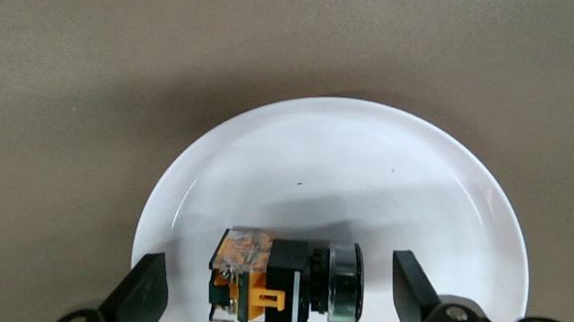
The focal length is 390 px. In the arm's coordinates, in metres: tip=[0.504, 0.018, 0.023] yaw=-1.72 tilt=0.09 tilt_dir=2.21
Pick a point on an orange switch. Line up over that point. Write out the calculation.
Orange switch: at (283, 281)
Going straight down, the gripper lands at: (284, 234)
Gap right in the picture ≈ 0.001 m
Gap up in the picture ≈ -0.013 m
Picture right, in the arm's axes = (cos(yaw), sin(yaw)) = (cos(-1.72), sin(-1.72)) = (-0.149, -0.989)
Picture up, in the arm's axes = (-sin(yaw), cos(yaw)) = (0.989, -0.149)
Move = gap right * picture right + gap up * picture up = 0.001 * (-0.149, -0.989) + (-0.013) * (0.989, -0.149) = (-0.013, 0.001) m
New position = tip + move = (0.504, 0.018) + (-0.013, 0.001) = (0.491, 0.019) m
Length of the move = sqrt((-0.013)^2 + 0.001^2) = 0.013 m
Already lined up (within 0.02 m)? 0.013 < 0.02, so yes
